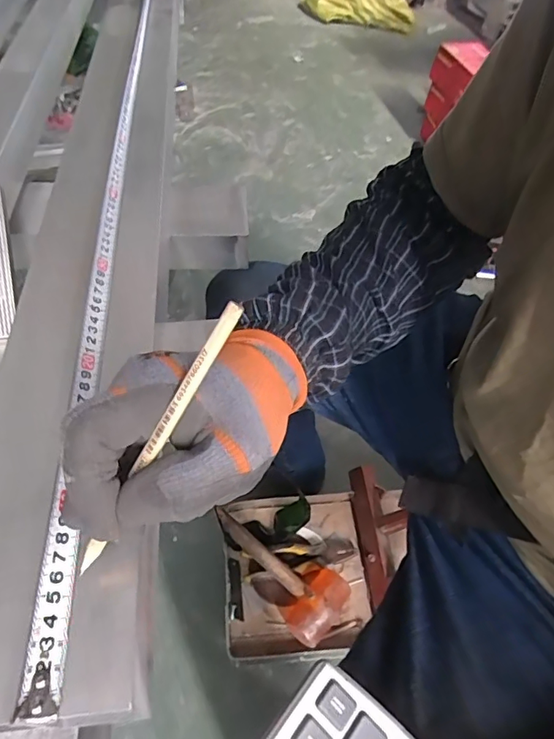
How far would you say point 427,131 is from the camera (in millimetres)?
1864

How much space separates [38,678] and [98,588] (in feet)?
0.156

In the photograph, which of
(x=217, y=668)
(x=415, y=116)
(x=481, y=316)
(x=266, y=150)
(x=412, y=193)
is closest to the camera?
(x=412, y=193)

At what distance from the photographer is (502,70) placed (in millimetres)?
292

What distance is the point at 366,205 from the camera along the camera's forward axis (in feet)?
1.228

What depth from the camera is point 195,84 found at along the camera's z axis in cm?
198.8

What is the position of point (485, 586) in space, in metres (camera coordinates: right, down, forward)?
(0.175, 0.182, 0.412)

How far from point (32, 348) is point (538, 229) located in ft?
1.090

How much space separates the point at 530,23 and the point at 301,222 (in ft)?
4.224

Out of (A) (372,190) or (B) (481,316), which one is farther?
(B) (481,316)

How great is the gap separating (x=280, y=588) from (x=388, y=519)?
20.4 centimetres

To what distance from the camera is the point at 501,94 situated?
29.3 centimetres

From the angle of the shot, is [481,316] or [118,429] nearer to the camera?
[118,429]

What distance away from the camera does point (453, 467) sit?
0.437m

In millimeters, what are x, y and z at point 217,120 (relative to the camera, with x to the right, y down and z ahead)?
(-221, -923, 1821)

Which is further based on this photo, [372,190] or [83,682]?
[372,190]

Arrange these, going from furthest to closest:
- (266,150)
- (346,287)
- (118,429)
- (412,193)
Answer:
1. (266,150)
2. (412,193)
3. (346,287)
4. (118,429)

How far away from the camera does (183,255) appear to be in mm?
557

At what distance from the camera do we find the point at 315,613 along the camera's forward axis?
71.5 cm

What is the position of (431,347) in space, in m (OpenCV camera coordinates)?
(0.162, -0.023, 0.513)

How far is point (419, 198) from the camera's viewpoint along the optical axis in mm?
367

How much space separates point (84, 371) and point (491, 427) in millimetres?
280

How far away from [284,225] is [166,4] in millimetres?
746
